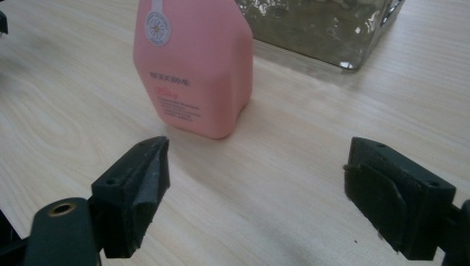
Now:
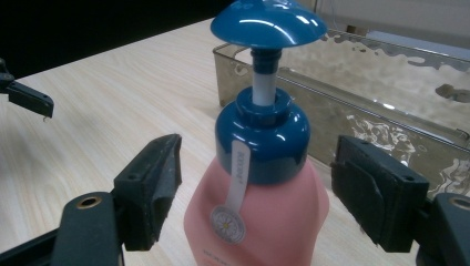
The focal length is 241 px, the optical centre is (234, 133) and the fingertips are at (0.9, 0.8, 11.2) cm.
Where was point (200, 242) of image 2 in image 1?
[146, 64]
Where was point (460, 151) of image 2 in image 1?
out of view
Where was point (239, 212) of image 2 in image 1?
[163, 10]
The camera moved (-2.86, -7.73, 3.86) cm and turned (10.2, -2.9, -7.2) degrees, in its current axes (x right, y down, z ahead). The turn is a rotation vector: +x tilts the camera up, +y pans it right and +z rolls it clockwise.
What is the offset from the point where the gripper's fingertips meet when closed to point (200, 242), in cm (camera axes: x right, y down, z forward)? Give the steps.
In image 1: (146, 64)
Lens distortion: small
Without the rotation = (146, 64) rotated by (-10.2, 2.9, 7.2) degrees = (169, 100)
Shift in y = 100 - 242 = -142 px
Pixels from centre = 100 - 133 = -33 px
Depth = (focal length × move down - pixels from centre × move ahead) / shift = (241 × (-7.73) - (-33) × 3.86) / (-142) = (-1862.93 - (-127.38)) / (-142) = -1735.55 / (-142) = 12.2 cm
Right of the camera = (x - centre x) × depth / focal length = (200 - 234) × 12.2 / 241 = -1.7 cm
Down from the camera = (y - centre y) × depth / focal length = (242 - 133) × 12.2 / 241 = 5.5 cm
From the fingertips = (right, down, depth) - fingertips = (-1.7, 5.5, 12.2) - (0.9, 0.8, 11.2) = (-2.6, 4.7, 1.0) cm
Between the fingers? no
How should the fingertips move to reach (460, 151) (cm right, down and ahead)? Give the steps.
In image 1: out of view, so can't triangulate
Depth by eye ≈ 14.9 cm
Right of the camera = (x - centre x) × depth / focal length = (460 - 234) × 14.9 / 241 = 14.0 cm
Down from the camera = (y - centre y) × depth / focal length = (151 - 133) × 14.9 / 241 = 1.1 cm
From the fingertips = (right, down, depth) - fingertips = (14.0, 1.1, 14.9) - (0.9, 0.8, 11.2) = (13.1, 0.3, 3.7) cm
Between the fingers? no
